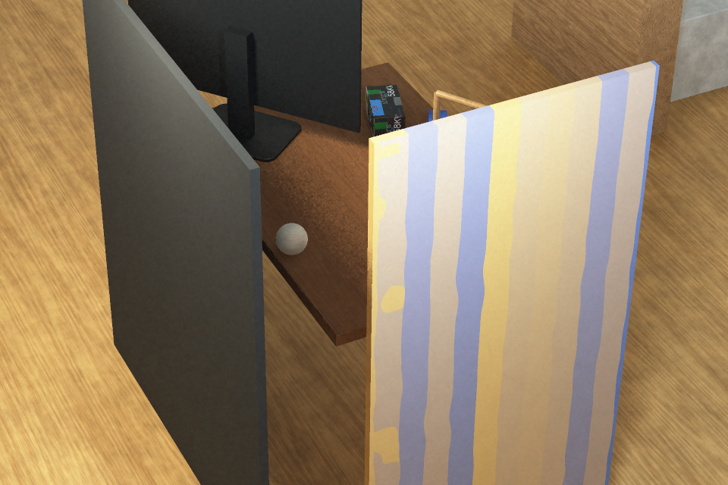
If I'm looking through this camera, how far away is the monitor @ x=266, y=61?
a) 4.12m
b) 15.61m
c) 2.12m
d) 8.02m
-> a) 4.12m
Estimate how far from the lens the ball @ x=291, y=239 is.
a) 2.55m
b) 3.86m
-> b) 3.86m
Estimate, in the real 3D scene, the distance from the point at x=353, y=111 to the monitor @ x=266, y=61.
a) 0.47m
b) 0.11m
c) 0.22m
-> c) 0.22m
